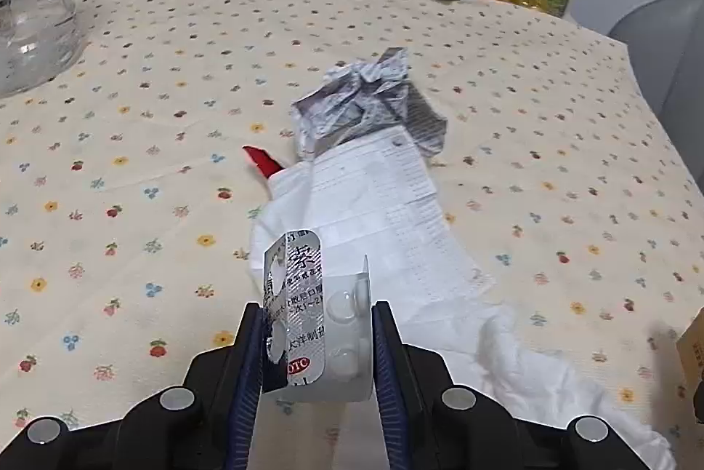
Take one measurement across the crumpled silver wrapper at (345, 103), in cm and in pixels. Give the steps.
True span ≈ 6.5 cm
Endpoints: (292, 105), (427, 101)
Span in the image = √((427 − 292)² + (105 − 101)²) = 135 px
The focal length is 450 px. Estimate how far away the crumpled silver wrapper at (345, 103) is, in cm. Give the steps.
Distance = focal length × true span / span in the image = 450 × 6.5 / 135 = 21.7 cm
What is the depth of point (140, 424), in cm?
6.6
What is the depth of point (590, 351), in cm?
16.6
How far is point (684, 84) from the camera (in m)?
0.486
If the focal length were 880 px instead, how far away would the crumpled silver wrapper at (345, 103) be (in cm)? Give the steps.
Distance = focal length × true span / span in the image = 880 × 6.5 / 135 = 42.4 cm
